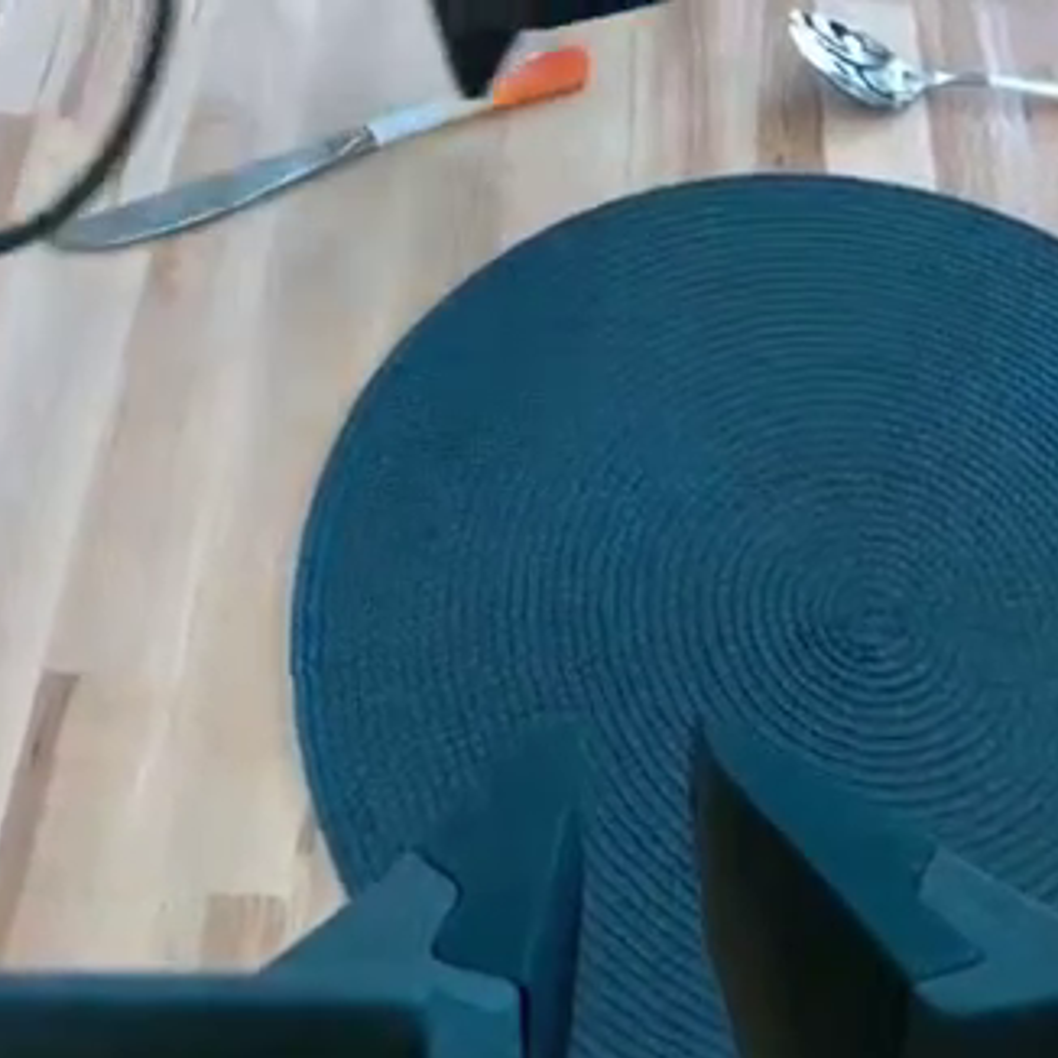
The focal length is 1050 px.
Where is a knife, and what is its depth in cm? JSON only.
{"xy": [202, 199], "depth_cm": 41.0}
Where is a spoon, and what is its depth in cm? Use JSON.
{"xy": [851, 60], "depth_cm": 45.2}
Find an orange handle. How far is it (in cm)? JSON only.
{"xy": [550, 76], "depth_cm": 44.1}
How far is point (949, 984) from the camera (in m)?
0.058
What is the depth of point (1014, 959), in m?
0.061
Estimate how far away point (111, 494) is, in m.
0.358
